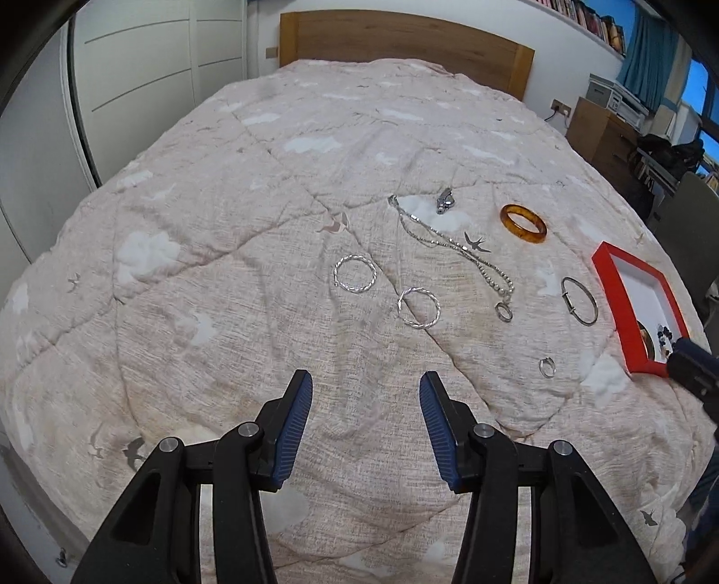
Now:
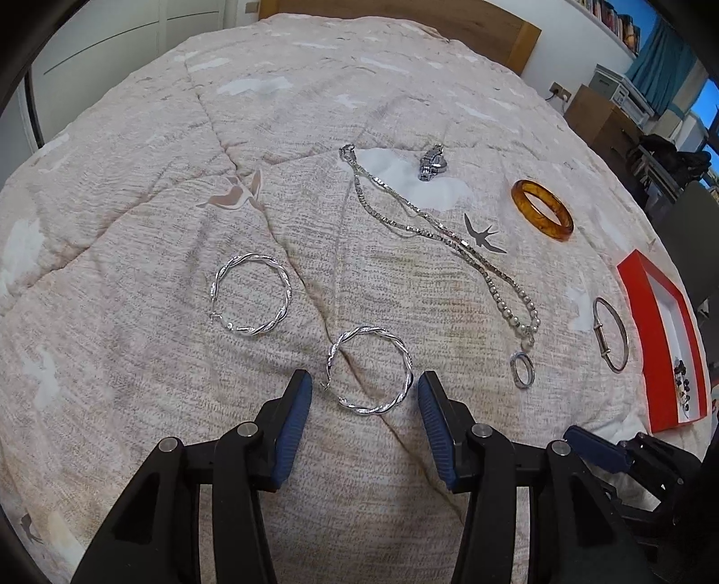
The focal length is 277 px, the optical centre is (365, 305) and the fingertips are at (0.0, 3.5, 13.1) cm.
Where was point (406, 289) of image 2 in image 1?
[433, 271]
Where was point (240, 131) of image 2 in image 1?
[321, 184]
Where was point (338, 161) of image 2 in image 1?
[388, 205]
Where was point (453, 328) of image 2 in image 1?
[459, 288]
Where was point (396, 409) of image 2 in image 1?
[433, 326]
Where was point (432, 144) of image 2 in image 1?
[444, 187]
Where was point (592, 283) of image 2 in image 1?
[560, 268]
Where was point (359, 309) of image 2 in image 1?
[411, 280]
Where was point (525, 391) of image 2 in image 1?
[506, 323]
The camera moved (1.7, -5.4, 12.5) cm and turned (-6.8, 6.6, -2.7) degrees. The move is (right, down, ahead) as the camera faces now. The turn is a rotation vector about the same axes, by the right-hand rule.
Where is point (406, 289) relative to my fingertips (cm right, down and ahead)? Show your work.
In image 1: (433, 271)
Lens distortion: small
Corrected for the turn = (433, 271) rotated by (6.8, -6.6, 2.7) degrees = (403, 241)
Shift in y = 241 - 289 = -48 px
Pixels from centre = 241 - 305 = -64 px
Depth = (focal length · move down - pixels from centre · move ahead) / shift = (277 · (-5.4) - (-64) · 12.5) / (-48) = (-1495.8 - (-800)) / (-48) = -695.8 / (-48) = 14.5 cm
Right of the camera = (x - centre x) · depth / focal length = (406 - 365) · 14.5 / 277 = 2.1 cm
Down from the camera = (y - centre y) · depth / focal length = (289 - 305) · 14.5 / 277 = -0.8 cm
From the fingertips = (right, down, depth) - fingertips = (2.1, -0.8, 14.5) - (0.0, 3.5, 13.1) = (2.1, -4.3, 1.4) cm
If I closed now, would that point be between the fingertips? no
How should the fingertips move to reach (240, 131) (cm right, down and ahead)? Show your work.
In image 1: (321, 184)
Lens distortion: too large to triangulate
Depth by eye ≈ 18.1 cm
Right of the camera ≈ -10.5 cm
Down from the camera ≈ -14.6 cm
From the fingertips = (right, down, depth) - fingertips = (-10.5, -14.6, 18.1) - (0.0, 3.5, 13.1) = (-10.5, -18.1, 5.0) cm
If I closed now, would that point be between the fingertips? no
